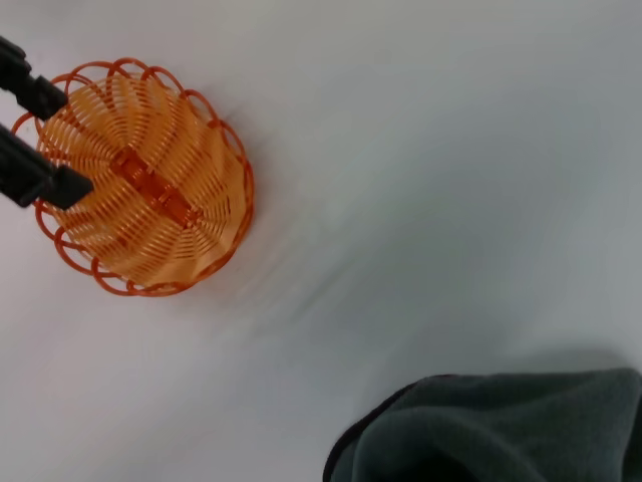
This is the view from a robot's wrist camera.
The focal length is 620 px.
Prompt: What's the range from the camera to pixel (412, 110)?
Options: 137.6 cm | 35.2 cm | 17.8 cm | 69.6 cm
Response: 35.2 cm

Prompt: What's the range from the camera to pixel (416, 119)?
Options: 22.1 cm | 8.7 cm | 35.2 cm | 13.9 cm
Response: 35.2 cm

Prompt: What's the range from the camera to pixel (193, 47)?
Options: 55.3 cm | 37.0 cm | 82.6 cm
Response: 37.0 cm

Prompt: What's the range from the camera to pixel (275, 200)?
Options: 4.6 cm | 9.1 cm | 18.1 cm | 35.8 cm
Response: 35.8 cm

